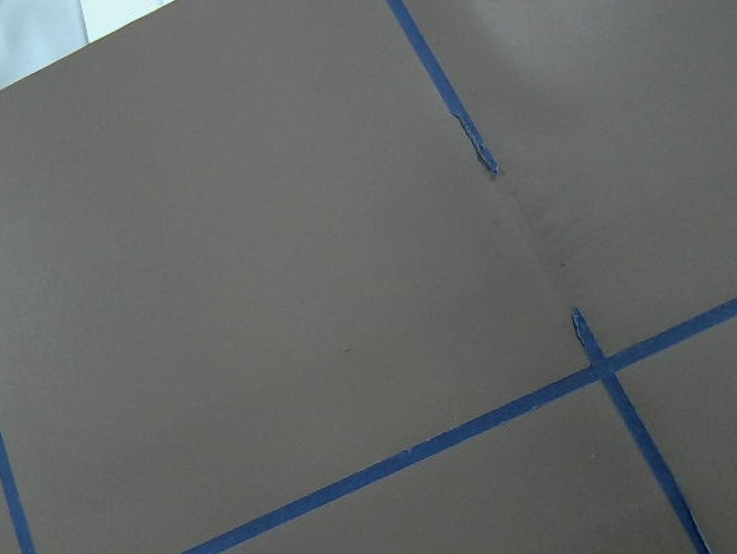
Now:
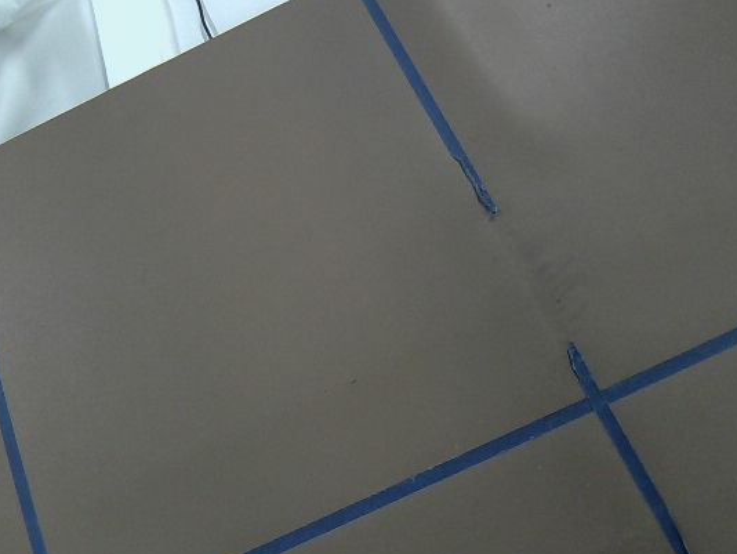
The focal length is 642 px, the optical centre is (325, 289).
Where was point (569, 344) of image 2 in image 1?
[573, 310]
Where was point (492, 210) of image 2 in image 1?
[492, 169]
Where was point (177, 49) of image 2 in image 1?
[160, 1]
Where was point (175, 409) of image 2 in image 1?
[161, 380]
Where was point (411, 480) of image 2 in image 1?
[408, 452]
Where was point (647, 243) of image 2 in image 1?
[657, 203]
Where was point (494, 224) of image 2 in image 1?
[495, 184]
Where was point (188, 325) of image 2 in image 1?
[173, 292]
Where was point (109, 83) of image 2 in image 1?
[89, 38]
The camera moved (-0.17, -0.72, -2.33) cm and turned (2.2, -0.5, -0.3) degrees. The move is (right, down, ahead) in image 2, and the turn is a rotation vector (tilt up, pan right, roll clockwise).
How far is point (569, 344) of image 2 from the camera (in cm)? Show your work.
Same point in image 1: (573, 310)
Lens distortion: small
With the camera's turn undone = (573, 310) rotated by (-2.2, 0.5, 0.3) degrees = (580, 336)
Shift in x = 580 - 569 = 11 px
Pixels from centre = 580 - 325 = 255 px
Depth = (focal length * move right - pixels from centre * move ahead) / shift = (642 * (-0.17) - 255 * (-2.33)) / 11 = (-109.14 - (-594.15)) / 11 = 485.01 / 11 = 44.1 cm
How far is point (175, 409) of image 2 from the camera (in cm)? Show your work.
Same point in image 1: (161, 380)
Lens distortion: small
With the camera's turn undone = (161, 380) rotated by (-2.2, 0.5, 0.3) degrees = (165, 404)
Shift in x = 165 - 175 = -10 px
Pixels from centre = 165 - 325 = -160 px
Depth = (focal length * move right - pixels from centre * move ahead) / shift = (642 * (-0.17) - (-160) * (-2.33)) / (-10) = (-109.14 - 372.8) / (-10) = -481.94 / (-10) = 48.2 cm
